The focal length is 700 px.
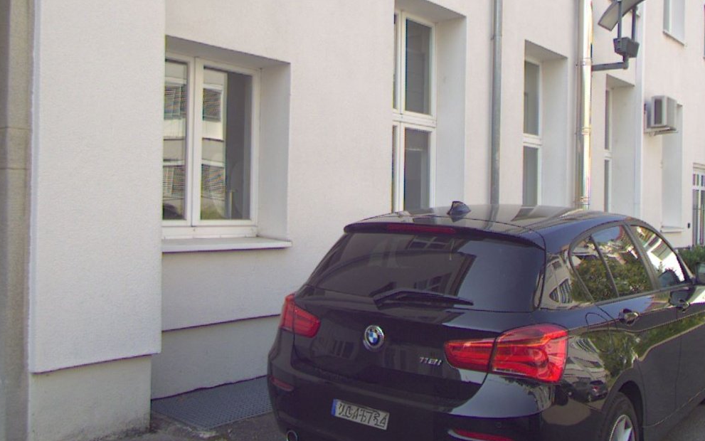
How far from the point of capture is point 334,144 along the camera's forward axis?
6356mm

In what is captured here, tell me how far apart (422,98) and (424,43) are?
24.1 inches

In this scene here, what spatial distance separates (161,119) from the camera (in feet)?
14.0

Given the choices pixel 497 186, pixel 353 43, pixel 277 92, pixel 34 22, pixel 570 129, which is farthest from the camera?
pixel 570 129

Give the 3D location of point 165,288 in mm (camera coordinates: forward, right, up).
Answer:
(4997, -1345, -468)

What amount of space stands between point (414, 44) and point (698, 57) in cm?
999

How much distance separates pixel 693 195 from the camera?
52.4 ft

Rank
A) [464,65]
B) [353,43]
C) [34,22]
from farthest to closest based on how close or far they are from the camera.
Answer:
[464,65]
[353,43]
[34,22]

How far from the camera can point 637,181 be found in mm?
12617

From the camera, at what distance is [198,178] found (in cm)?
565

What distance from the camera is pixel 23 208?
3.64m

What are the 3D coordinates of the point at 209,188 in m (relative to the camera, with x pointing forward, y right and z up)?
(6.48, -1.34, 0.29)

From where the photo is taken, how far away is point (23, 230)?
11.9 ft

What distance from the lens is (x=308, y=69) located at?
6.03 metres

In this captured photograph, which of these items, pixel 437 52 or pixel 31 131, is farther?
pixel 437 52

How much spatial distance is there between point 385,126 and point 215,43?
7.44 feet

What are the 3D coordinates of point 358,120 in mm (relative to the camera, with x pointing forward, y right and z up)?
(6649, 51, 915)

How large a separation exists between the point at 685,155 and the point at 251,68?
11.9m

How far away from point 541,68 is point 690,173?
7.30 metres

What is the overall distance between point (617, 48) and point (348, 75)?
5389 mm

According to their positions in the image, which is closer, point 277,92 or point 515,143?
point 277,92

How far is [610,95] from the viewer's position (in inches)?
491

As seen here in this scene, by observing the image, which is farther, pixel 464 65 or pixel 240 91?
pixel 464 65
